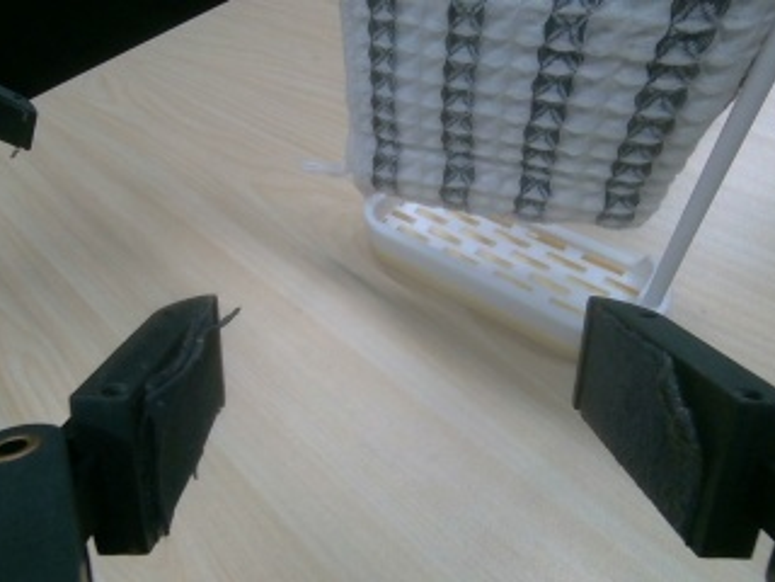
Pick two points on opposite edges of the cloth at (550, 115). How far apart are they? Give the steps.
Actual size ≈ 13.9 cm
Edges: (349, 115), (718, 115)
Size in pixels = 718 - 349 = 369 px
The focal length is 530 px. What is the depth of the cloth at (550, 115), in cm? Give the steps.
Depth = focal length * actual size / size in pixels = 530 * 13.9 / 369 = 20.0 cm
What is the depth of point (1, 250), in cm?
35.7
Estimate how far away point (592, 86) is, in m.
0.177
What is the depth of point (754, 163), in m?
0.321
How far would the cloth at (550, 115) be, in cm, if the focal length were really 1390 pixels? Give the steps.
Depth = focal length * actual size / size in pixels = 1390 * 13.9 / 369 = 52.4 cm
